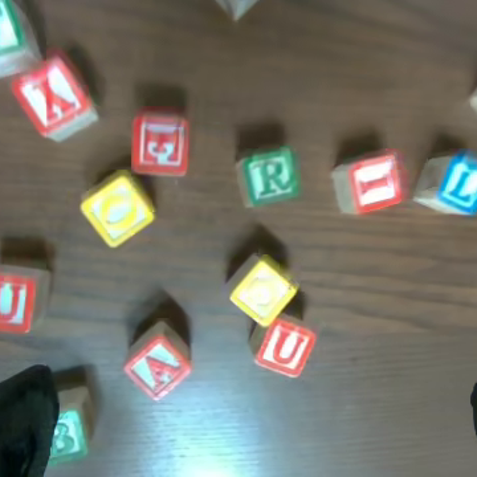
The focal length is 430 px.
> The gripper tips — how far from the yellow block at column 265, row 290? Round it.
16 centimetres.
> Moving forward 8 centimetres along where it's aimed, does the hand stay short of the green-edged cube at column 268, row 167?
Yes.
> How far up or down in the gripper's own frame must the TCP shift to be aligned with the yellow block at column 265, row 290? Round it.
7 centimetres down.
